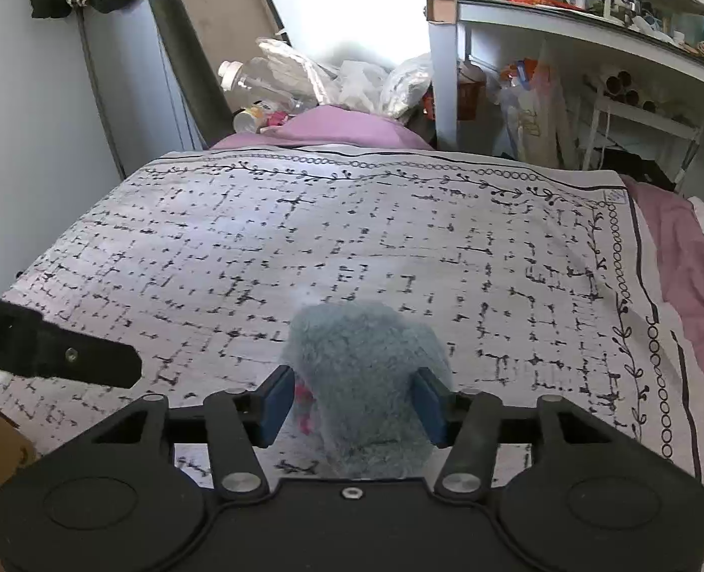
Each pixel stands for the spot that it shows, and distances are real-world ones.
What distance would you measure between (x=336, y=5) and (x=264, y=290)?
866mm

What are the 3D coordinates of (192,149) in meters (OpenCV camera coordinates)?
(-0.584, -0.499, 1.223)

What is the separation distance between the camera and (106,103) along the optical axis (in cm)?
118.5

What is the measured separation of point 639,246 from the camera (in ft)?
1.035

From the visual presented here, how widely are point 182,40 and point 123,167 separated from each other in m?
1.057

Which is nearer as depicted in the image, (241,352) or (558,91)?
(241,352)

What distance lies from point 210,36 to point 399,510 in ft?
2.880

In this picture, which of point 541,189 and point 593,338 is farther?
point 541,189

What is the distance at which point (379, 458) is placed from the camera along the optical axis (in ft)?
0.436

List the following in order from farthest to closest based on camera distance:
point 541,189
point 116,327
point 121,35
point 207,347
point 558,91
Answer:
1. point 121,35
2. point 558,91
3. point 541,189
4. point 116,327
5. point 207,347

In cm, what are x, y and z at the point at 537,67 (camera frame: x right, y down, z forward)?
(38.8, -45.5, 61.4)

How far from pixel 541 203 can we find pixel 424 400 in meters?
0.336

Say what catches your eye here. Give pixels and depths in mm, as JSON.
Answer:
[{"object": "pink sheet", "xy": [352, 126], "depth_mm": 587}, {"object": "cluttered white desk", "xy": [593, 27], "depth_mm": 326}, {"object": "patterned bedspread", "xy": [341, 234], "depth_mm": 361}, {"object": "fluffy pale blue plush toy", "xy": [367, 379], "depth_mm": 132}]

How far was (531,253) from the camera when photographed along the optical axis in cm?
31.1

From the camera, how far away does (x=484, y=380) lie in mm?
224

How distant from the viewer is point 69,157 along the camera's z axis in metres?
1.135

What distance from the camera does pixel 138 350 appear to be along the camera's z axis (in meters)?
0.277

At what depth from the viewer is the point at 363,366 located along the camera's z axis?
0.133 metres
